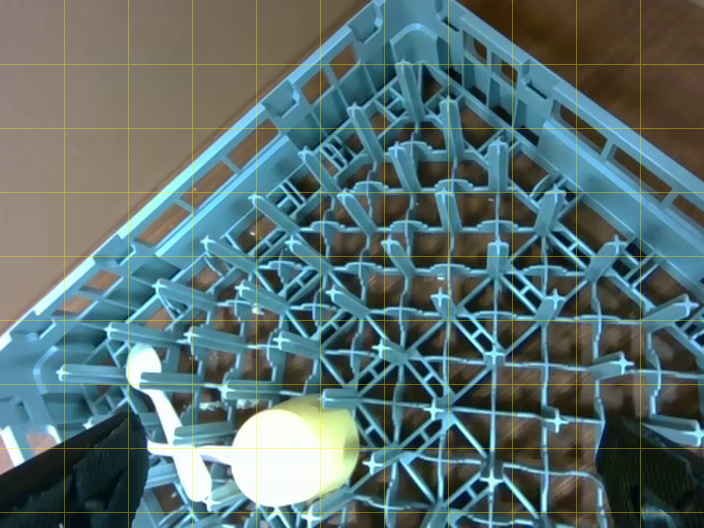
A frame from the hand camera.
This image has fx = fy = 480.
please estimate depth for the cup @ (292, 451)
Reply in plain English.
Roughly 11.6 inches from the viewpoint.
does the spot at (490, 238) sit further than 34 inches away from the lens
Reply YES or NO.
NO.
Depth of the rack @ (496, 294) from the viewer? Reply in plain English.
Roughly 14.3 inches.
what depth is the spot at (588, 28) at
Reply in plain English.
16.5 inches from the camera.
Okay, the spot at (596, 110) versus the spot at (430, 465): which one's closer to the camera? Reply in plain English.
The spot at (596, 110) is nearer the lens.
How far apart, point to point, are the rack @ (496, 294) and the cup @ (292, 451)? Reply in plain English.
Approximately 7.4 inches.
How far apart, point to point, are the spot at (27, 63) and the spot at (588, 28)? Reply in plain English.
Roughly 18.4 inches.
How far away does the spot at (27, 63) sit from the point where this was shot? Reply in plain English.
Roughly 14.5 inches.
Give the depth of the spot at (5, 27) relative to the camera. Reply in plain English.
The camera is 13.5 inches from the spot at (5, 27).
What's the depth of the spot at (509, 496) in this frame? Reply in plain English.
It's 13.1 inches away.
